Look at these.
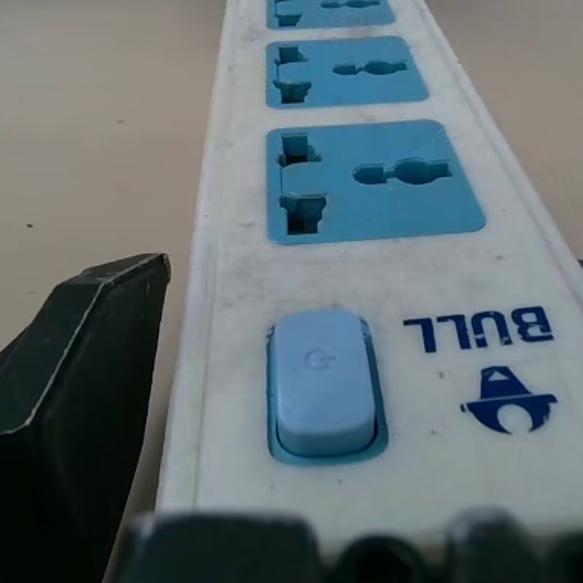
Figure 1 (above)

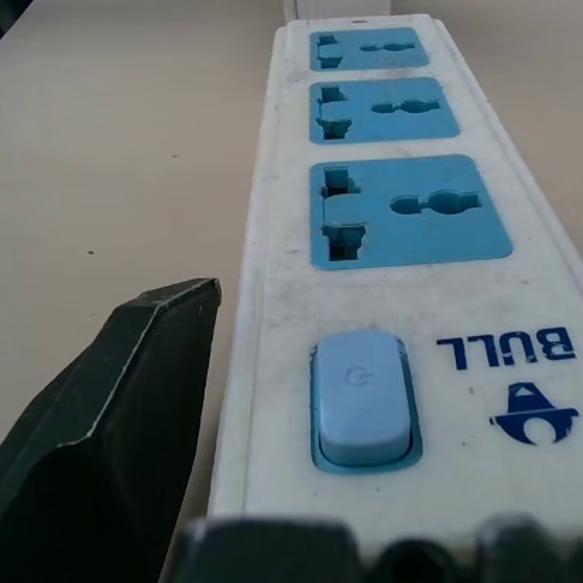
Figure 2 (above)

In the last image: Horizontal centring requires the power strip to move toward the left.
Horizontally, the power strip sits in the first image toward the right.
